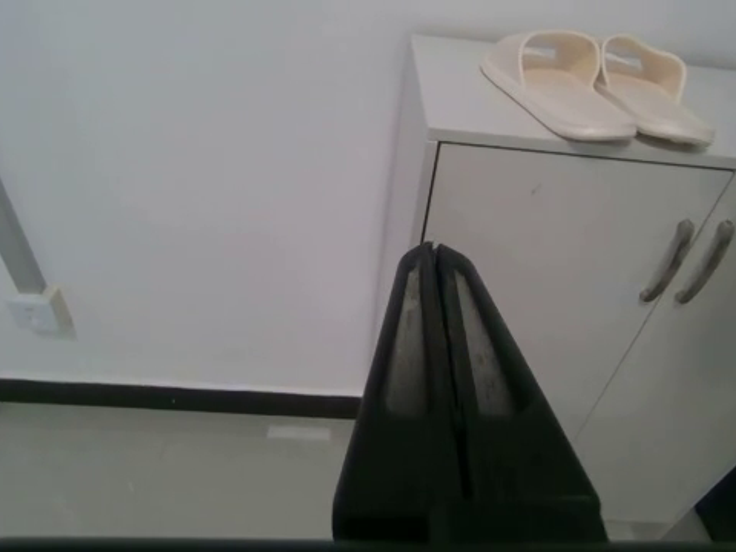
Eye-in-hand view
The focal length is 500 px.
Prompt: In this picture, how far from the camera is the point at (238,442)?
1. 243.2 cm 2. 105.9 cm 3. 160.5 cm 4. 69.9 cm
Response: 2

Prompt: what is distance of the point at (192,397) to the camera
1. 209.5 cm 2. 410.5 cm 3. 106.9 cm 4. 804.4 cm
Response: 3

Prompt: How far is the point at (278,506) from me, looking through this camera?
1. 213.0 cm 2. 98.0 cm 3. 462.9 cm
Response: 2

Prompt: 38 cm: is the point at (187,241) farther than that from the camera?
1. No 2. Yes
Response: 2

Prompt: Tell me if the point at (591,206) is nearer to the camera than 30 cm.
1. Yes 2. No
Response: 2

